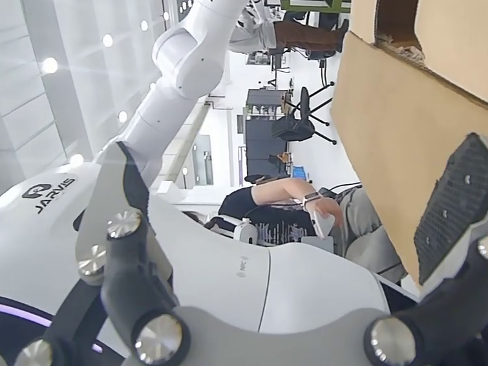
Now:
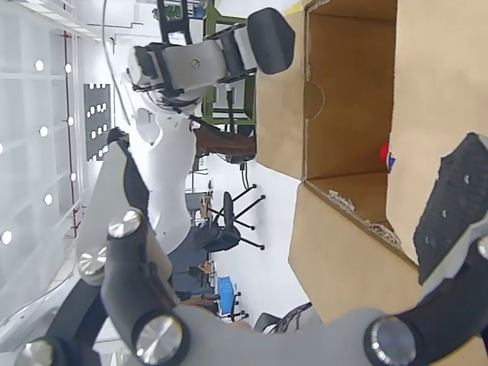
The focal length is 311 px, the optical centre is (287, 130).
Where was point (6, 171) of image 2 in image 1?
[117, 61]
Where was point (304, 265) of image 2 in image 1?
[341, 113]
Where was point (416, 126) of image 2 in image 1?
out of view
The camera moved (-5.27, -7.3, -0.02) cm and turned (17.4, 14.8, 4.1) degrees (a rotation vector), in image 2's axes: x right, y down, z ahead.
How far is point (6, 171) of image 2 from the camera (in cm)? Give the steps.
Same point in image 1: (117, 61)
Lens distortion: too large to triangulate
Estimated depth ~ 456.4 cm
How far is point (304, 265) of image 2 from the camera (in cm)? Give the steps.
Same point in image 1: (341, 113)
Lens distortion: small
Without the rotation = (341, 113) rotated by (-17.4, -14.8, -4.1) degrees = (262, 208)
Disparity in y = 208 - 265 = -57 px
Pixels from centre = 208 - 130 = 78 px
Depth = (focal length * move down - pixels from centre * move ahead) / disparity = (311 * (-7.3) - 78 * (-0.02)) / (-57) = (-2270.3 - (-1.56)) / (-57) = -2268.74 / (-57) = 39.8 cm
